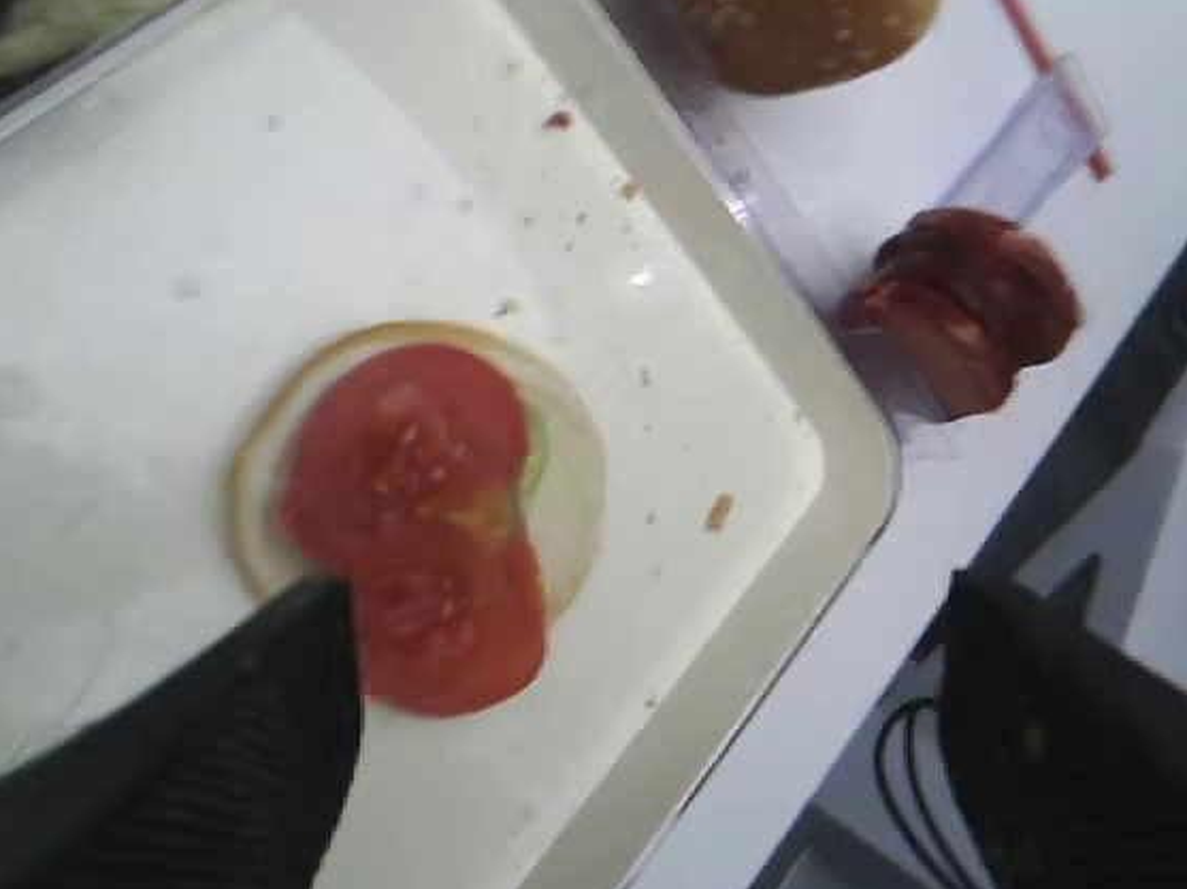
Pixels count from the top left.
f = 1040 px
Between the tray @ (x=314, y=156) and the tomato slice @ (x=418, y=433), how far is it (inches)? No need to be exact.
3 inches
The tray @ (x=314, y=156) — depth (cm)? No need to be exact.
25 centimeters
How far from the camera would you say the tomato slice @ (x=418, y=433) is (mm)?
239 millimeters
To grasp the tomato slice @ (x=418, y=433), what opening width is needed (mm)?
38 millimeters
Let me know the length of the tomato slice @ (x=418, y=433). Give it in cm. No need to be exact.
6 centimeters
